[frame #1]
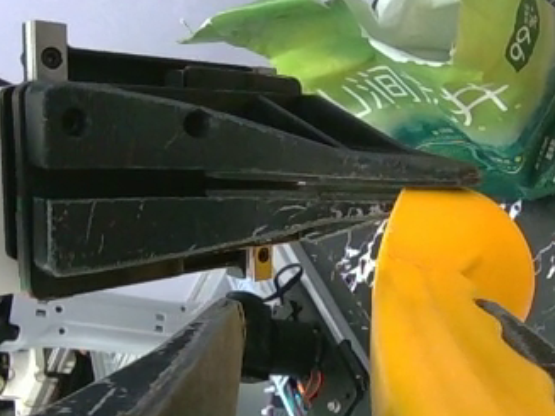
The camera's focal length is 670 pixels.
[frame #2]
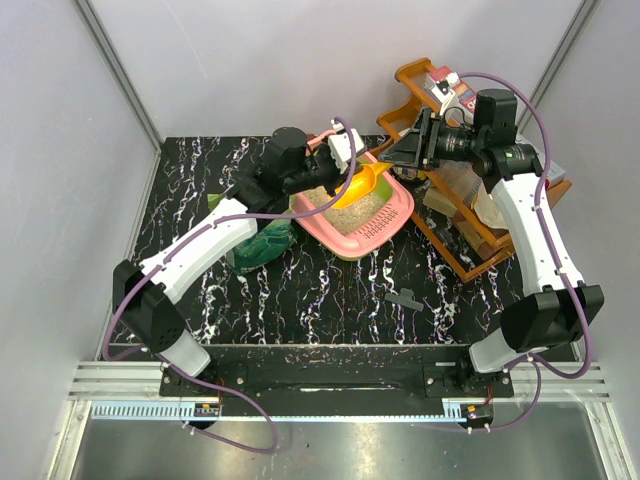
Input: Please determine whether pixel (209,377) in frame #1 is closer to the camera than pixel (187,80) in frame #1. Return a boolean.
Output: True
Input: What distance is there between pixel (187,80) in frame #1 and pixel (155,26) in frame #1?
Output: 0.64 metres
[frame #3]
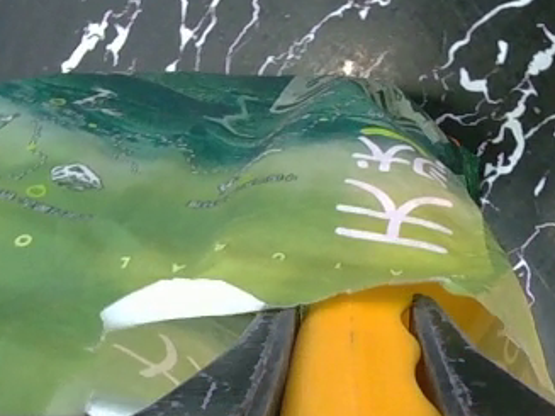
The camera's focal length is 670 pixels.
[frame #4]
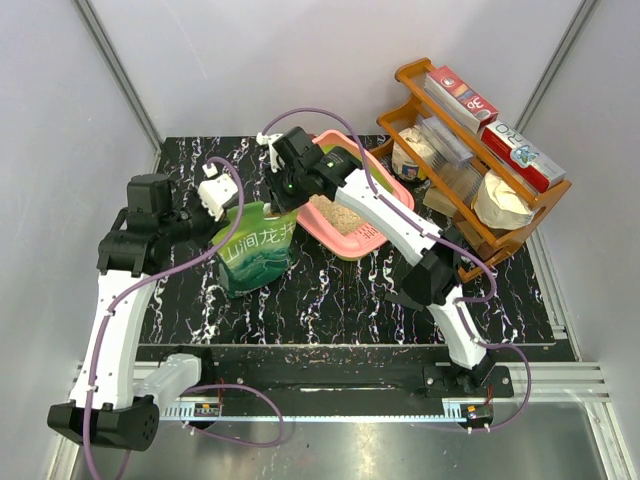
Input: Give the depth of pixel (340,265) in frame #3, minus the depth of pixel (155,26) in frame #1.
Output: -0.68 metres
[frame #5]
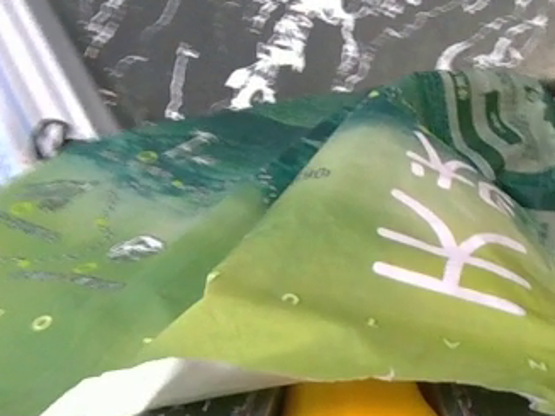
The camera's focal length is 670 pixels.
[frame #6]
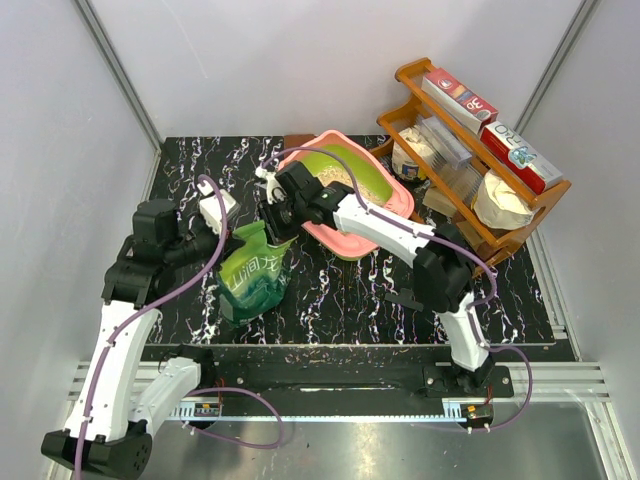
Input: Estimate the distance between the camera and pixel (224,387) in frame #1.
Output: 0.12 metres
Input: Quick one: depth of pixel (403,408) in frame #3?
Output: 0.09 metres
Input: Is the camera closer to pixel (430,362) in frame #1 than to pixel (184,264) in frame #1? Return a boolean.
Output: True
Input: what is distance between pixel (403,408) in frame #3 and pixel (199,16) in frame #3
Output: 0.32 metres
